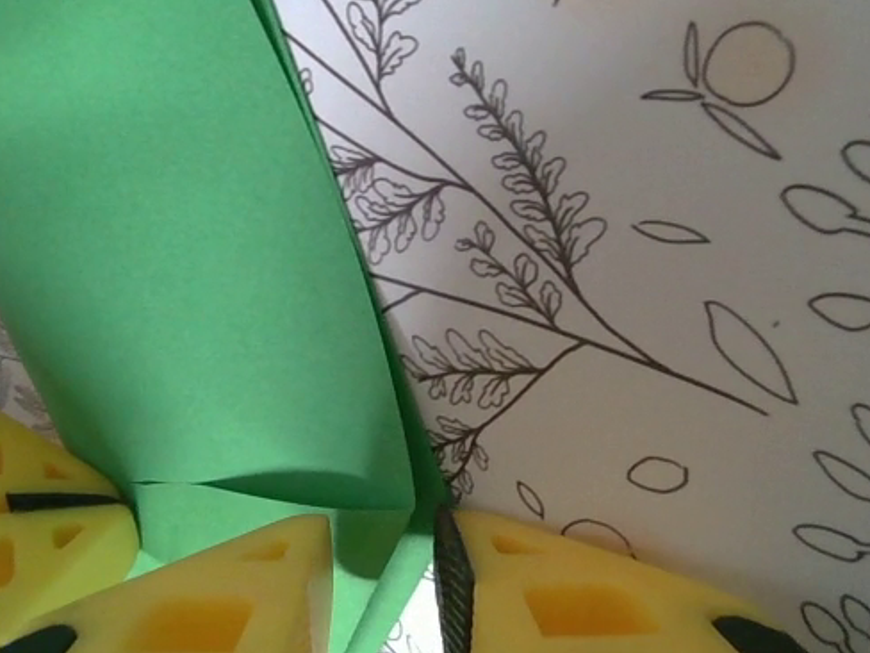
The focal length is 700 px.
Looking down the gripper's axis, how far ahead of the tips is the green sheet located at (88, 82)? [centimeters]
about 3.8 centimeters

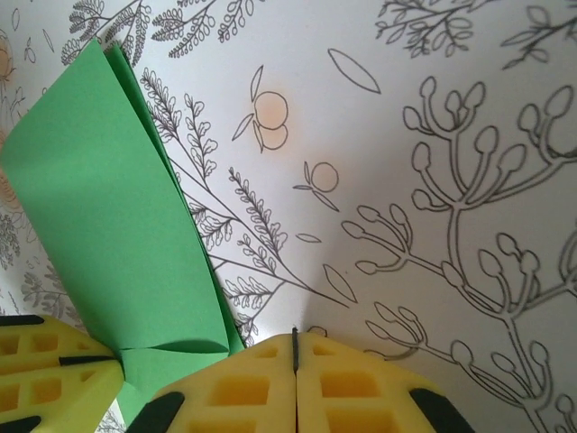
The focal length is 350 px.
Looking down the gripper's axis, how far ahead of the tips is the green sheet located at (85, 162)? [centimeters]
about 5.3 centimeters

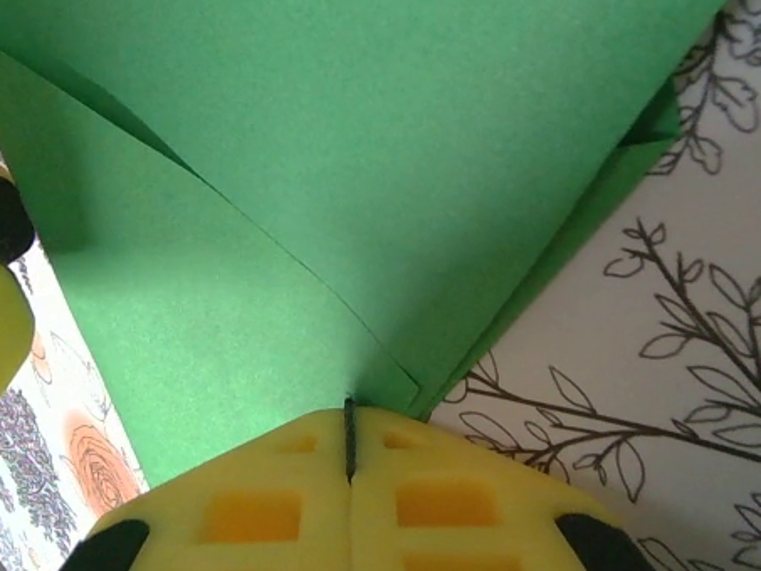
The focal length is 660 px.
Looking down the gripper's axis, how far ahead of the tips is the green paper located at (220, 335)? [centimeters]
about 1.2 centimeters

